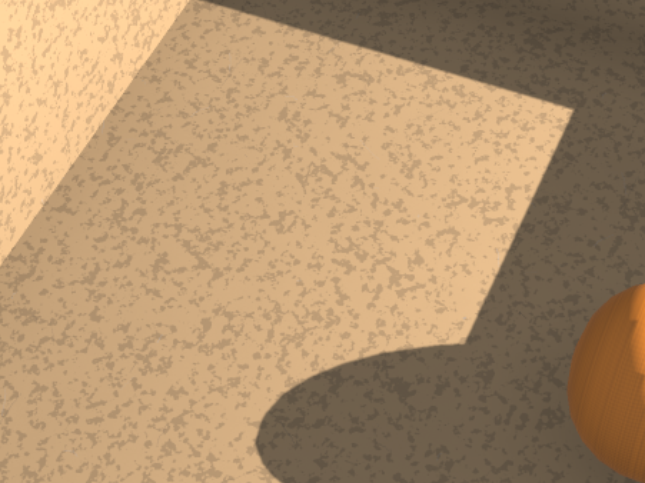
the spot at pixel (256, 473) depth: 51 cm
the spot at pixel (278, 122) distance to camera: 60 cm
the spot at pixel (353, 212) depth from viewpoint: 57 cm
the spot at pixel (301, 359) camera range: 53 cm
